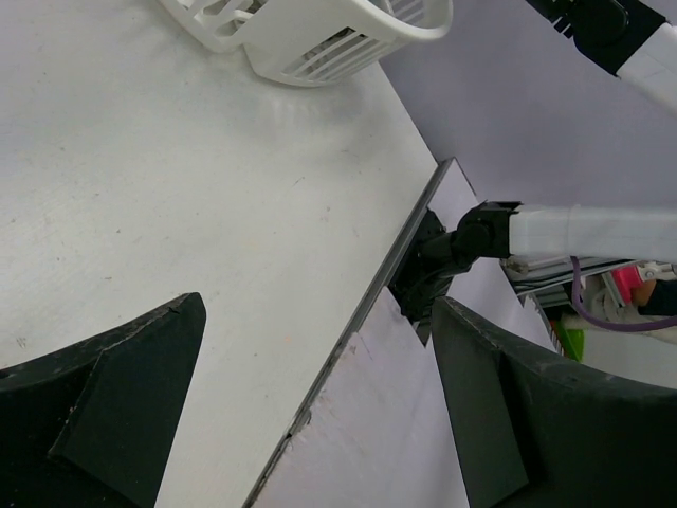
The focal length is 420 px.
Prompt: Check whether the point at (221, 111) lies at a greater depth than the point at (610, 196).
Response: No

Prompt: Now find how far the point at (221, 111) is from the point at (358, 220). Give it in centimetres.
Response: 21.4

Prompt: Estimate the depth separation of the point at (650, 309) relative to the point at (358, 220). Give it in centimetres.
Response: 85.6

Prompt: Which lies at a shorter distance from the camera: the point at (262, 379) or the point at (354, 182)?
Response: point at (262, 379)

Prompt: So how far away from us is the point at (213, 116) in this picture in centimetres?
Response: 40.7

Prompt: Could you work out the distance between the point at (262, 379) and the point at (650, 309) in centimetres?
Response: 153.7

